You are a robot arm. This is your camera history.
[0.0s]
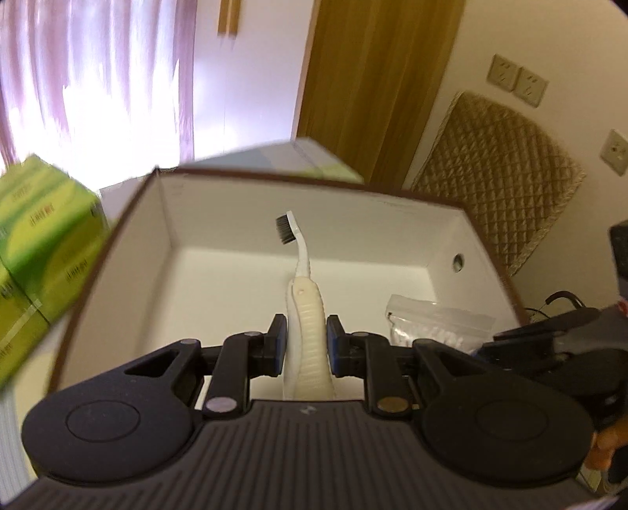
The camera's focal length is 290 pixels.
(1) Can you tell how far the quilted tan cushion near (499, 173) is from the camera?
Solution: about 63.4 cm
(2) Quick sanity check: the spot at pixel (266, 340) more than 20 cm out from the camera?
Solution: no
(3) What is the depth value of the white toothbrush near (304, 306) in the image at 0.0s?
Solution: about 14.7 cm
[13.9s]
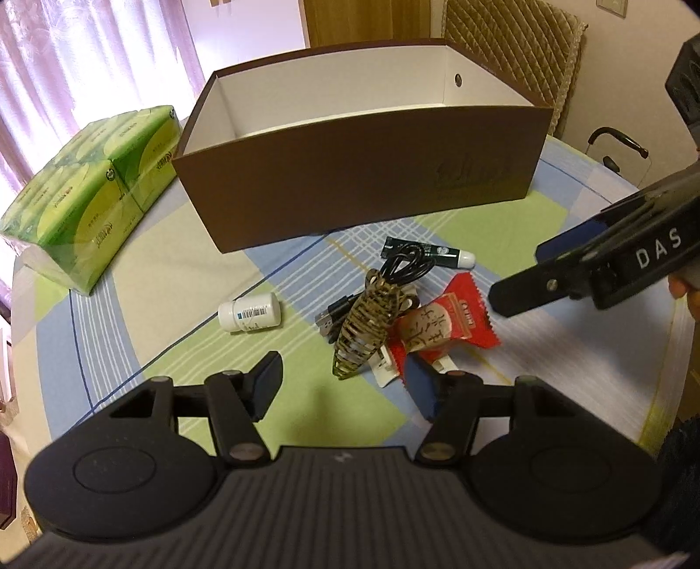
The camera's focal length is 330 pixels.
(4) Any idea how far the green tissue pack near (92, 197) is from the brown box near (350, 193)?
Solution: about 28.4 cm
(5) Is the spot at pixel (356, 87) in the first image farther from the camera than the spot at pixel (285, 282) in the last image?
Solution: yes
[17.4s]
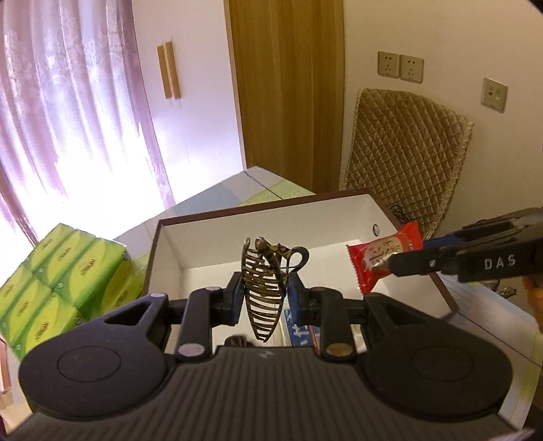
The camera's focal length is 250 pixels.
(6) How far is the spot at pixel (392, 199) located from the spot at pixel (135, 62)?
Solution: about 133.4 cm
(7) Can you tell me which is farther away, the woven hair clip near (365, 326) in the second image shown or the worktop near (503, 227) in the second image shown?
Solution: the worktop
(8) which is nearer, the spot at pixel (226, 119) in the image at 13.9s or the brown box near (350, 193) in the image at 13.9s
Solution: the brown box near (350, 193) in the image at 13.9s
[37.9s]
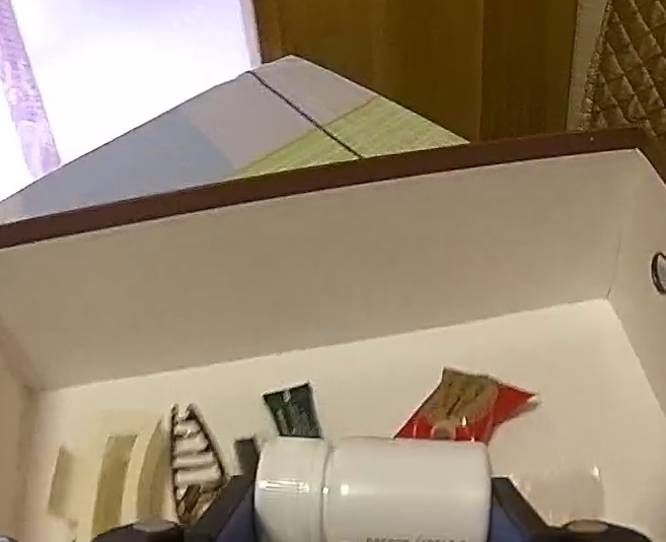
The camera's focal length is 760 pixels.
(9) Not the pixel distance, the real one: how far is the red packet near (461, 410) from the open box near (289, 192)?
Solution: about 12.6 cm
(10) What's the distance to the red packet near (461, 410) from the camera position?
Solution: about 33.9 cm
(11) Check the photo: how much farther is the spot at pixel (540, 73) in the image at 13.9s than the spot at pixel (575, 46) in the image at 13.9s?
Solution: about 13.3 cm
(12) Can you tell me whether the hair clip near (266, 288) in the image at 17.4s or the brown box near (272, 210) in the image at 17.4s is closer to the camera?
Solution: the hair clip
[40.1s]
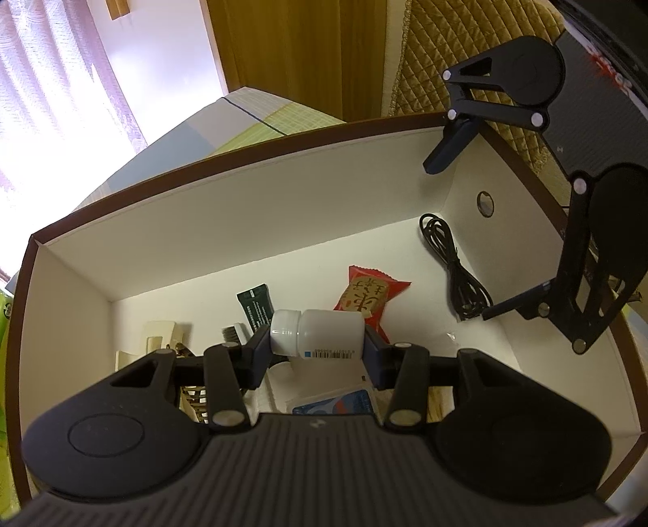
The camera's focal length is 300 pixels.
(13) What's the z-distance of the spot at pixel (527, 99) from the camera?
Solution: about 10.4 cm
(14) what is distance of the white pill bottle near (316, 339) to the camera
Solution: about 14.0 cm
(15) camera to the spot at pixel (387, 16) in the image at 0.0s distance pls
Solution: about 47.1 cm
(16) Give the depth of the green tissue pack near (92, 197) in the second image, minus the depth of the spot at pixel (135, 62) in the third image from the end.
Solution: -70.5 cm
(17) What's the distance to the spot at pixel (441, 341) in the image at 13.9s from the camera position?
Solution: about 17.3 cm
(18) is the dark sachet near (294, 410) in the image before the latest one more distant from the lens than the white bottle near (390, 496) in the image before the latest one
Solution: yes
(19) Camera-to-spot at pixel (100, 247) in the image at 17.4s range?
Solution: about 35.0 cm
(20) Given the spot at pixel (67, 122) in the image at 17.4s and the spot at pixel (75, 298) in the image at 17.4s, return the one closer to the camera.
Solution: the spot at pixel (75, 298) in the image at 17.4s
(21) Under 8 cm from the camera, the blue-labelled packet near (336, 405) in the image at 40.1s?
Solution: no
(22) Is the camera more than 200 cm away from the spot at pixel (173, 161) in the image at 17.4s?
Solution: no
